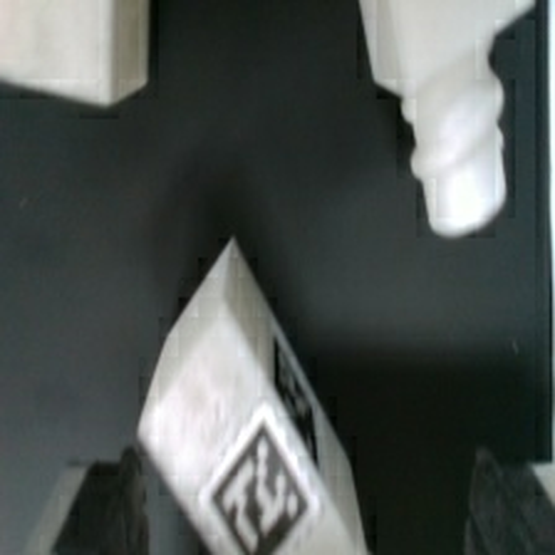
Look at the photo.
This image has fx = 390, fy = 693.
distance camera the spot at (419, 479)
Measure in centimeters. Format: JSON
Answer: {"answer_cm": 14.7}
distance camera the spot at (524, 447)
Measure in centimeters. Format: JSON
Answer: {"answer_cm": 14.6}
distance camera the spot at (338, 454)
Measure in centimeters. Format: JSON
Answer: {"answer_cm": 13.4}
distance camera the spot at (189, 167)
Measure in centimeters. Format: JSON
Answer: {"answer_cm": 12.3}
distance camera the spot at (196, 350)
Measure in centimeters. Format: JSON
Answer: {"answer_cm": 10.1}
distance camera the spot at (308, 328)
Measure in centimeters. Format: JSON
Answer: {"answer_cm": 13.4}
